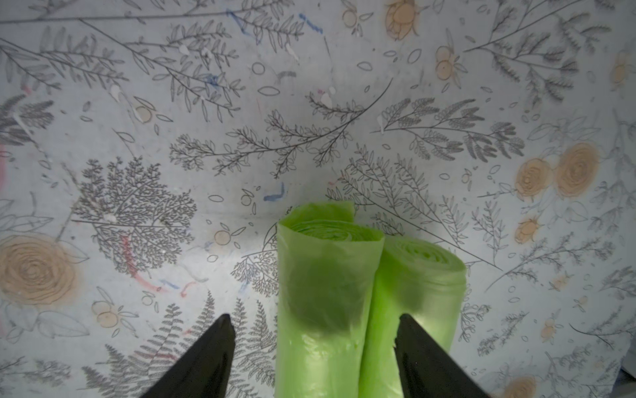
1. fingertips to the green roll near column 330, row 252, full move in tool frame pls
Right 0.006 m, up 0.026 m, forward 0.014 m
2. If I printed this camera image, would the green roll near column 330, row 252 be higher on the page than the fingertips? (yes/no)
Yes
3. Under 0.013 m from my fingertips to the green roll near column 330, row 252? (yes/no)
No
